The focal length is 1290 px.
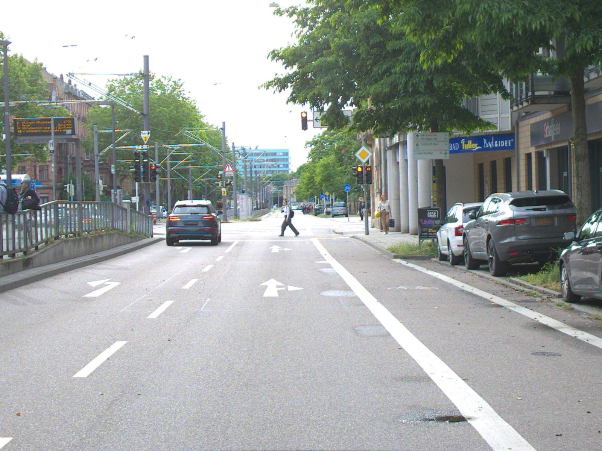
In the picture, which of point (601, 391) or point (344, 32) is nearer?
point (601, 391)

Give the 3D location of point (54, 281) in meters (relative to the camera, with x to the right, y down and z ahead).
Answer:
(-4.73, 1.06, 24.73)

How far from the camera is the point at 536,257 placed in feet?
81.8

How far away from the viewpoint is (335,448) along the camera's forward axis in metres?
7.95

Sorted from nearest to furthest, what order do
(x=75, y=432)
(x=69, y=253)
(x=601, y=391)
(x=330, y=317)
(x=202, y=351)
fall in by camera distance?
(x=75, y=432) → (x=601, y=391) → (x=202, y=351) → (x=330, y=317) → (x=69, y=253)

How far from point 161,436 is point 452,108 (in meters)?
30.5

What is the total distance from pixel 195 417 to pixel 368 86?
26495mm

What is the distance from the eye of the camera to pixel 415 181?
5562cm

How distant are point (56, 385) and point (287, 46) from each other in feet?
89.6

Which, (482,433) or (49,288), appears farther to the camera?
(49,288)

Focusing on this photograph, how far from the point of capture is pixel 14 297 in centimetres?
2023

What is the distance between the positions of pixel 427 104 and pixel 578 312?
764 inches

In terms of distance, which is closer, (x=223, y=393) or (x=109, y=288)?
(x=223, y=393)

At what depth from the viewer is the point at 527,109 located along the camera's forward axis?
4130 centimetres

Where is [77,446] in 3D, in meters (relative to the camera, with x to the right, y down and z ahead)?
(-1.37, 1.34, 7.88)

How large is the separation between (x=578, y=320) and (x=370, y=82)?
751 inches

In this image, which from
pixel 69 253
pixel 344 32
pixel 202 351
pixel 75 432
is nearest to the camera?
pixel 75 432

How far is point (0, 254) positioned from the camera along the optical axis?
2388 cm

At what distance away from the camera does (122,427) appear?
8594 mm

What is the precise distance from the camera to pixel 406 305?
19.1 m

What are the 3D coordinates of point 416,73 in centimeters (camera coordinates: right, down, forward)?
(303, -396, 3383)

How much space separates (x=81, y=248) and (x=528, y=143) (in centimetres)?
2141

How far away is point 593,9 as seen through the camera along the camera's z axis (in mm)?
21929
